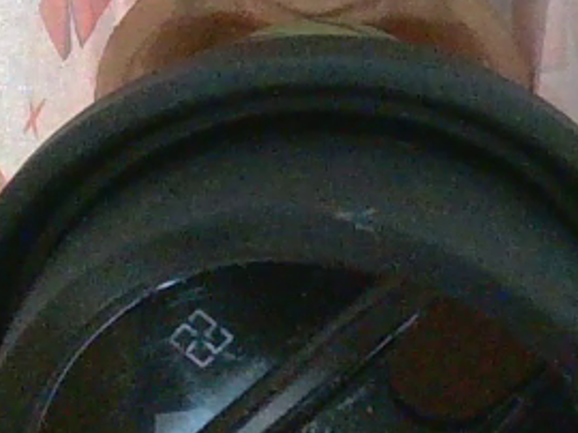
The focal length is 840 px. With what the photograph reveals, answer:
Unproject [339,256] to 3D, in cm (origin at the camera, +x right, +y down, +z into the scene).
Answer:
(0.4, 0.3, 7.0)

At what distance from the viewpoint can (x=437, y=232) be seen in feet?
0.23

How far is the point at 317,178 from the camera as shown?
73mm

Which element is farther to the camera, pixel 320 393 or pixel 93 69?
pixel 93 69

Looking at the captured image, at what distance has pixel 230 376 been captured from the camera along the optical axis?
0.265 ft

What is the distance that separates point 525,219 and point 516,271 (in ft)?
0.03

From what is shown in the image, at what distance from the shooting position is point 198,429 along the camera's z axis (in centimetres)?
8.2

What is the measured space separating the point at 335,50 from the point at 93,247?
0.097 feet

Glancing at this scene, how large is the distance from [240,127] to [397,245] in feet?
0.07

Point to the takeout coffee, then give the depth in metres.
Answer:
(317, 361), 0.079 metres

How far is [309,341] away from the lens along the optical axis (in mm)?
79

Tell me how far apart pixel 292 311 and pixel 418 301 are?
0.038ft

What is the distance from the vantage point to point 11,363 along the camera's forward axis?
0.249ft

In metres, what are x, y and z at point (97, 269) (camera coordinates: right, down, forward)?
(-0.016, 0.004, 0.072)

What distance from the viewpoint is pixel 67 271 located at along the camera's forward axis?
7.6cm

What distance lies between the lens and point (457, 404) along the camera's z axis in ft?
0.26

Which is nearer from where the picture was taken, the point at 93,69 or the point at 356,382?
the point at 356,382

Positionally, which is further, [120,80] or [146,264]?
[120,80]
